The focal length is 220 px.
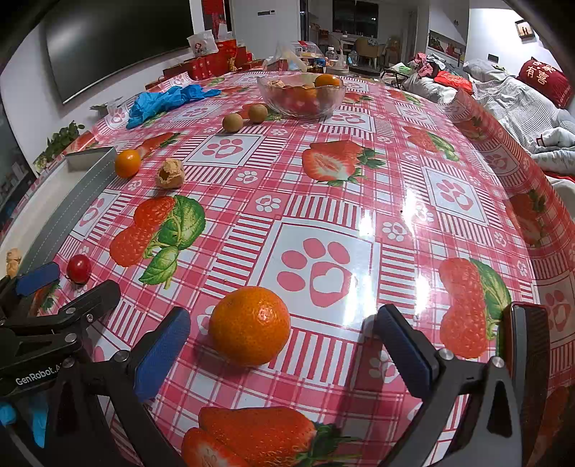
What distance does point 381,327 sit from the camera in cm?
9.8

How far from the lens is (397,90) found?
1.268 ft

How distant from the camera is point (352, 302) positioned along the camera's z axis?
0.383 feet

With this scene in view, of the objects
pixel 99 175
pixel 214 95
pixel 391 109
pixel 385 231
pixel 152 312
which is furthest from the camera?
pixel 214 95

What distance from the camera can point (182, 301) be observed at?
0.12 meters

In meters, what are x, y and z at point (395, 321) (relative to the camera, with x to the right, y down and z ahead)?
(0.051, 0.034, 0.085)

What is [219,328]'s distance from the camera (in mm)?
85

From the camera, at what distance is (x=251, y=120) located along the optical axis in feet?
0.83

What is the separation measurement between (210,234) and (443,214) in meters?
0.19

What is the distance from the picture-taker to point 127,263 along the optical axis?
0.14 meters

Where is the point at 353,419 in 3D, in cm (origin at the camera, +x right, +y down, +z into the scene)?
(3.5, 8.5, 7.9)

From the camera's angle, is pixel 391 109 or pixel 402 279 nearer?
pixel 402 279

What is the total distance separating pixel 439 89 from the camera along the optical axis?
1055 millimetres

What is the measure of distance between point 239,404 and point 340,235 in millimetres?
118

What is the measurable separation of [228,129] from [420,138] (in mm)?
260

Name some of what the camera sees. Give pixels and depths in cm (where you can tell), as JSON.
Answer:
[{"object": "clear glass bowl", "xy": [301, 94]}, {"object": "dimpled orange mandarin", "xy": [250, 325], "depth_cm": 8.3}]

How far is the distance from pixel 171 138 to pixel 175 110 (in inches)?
6.06

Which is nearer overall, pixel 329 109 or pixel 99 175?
pixel 99 175
